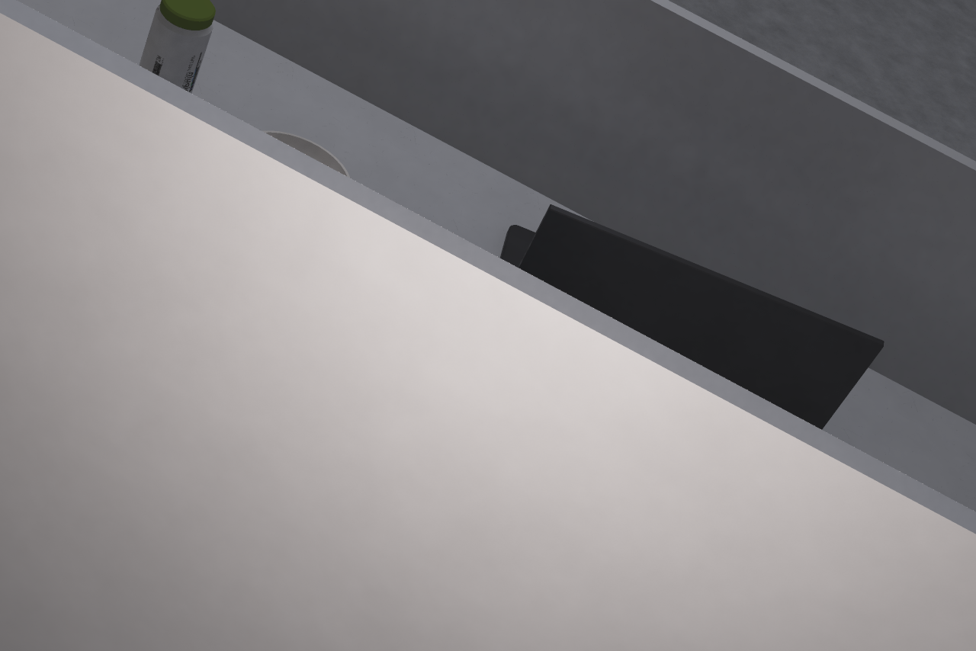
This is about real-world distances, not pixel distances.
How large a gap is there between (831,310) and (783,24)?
236.5cm

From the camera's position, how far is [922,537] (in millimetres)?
1181

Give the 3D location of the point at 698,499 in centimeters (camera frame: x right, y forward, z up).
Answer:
(13.1, 122.1, -10.8)

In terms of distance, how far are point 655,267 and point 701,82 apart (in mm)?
445

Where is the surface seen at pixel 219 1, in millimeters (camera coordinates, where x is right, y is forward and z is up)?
(-326, 2388, 394)

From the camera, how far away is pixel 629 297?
74.48 inches

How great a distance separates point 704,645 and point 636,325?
66.6 centimetres

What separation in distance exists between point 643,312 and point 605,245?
0.295ft

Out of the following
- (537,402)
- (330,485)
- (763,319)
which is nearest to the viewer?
(537,402)

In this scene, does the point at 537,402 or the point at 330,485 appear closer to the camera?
the point at 537,402

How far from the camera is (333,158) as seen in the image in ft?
6.845

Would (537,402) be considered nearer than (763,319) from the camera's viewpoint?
Yes

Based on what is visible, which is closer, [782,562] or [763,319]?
[782,562]

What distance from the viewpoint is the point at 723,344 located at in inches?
75.13

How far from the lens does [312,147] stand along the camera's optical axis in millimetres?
2093

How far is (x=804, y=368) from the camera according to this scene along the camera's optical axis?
6.263 ft

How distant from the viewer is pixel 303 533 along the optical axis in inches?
53.06

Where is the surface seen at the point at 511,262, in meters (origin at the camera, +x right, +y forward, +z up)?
(0.025, 2.113, 0.068)

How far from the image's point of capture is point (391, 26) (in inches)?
91.67

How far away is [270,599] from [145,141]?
14.20 inches

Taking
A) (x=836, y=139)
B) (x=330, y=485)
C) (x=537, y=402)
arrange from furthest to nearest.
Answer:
(x=836, y=139) > (x=330, y=485) > (x=537, y=402)

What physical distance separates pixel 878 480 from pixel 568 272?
745mm

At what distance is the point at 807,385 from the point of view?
1923mm
